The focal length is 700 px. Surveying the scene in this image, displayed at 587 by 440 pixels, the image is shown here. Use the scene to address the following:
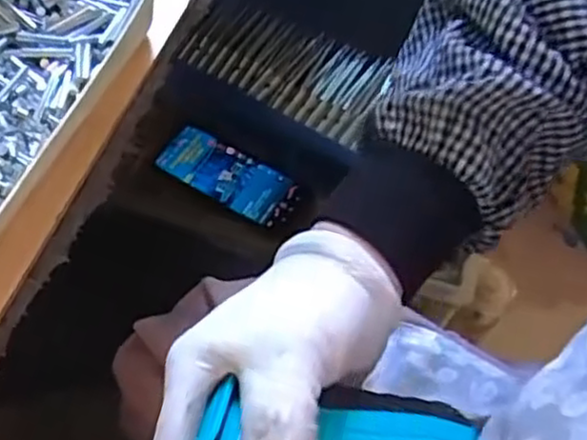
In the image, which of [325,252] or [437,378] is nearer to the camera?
[325,252]

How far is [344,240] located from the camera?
1.022ft

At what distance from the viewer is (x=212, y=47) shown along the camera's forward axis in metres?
0.71

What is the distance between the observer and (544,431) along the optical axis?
272 mm

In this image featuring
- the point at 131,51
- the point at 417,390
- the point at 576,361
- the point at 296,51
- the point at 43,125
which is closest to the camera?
the point at 576,361

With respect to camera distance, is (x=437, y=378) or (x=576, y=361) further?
(x=437, y=378)

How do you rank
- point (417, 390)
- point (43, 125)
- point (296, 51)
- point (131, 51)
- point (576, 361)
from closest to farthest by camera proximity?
point (576, 361), point (43, 125), point (131, 51), point (417, 390), point (296, 51)

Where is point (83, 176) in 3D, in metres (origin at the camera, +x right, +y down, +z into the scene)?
(-0.115, -0.024, 0.371)

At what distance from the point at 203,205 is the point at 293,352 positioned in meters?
0.48

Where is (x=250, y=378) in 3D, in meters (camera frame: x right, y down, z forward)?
(-0.017, 0.058, 0.268)

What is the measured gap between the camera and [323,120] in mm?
710

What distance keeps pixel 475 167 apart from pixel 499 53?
0.05 m

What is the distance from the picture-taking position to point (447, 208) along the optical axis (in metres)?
0.34

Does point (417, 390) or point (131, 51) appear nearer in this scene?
point (131, 51)

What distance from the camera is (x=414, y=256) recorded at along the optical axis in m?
0.35

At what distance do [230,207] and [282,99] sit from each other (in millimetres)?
123

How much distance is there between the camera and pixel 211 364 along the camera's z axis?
287mm

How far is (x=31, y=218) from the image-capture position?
34.8 centimetres

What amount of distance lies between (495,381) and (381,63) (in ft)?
1.19

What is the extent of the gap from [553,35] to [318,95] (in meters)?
0.40

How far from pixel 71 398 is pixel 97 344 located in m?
0.09

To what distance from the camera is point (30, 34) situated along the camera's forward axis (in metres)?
0.36

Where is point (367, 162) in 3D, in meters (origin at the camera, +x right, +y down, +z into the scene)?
(0.032, -0.027, 0.330)
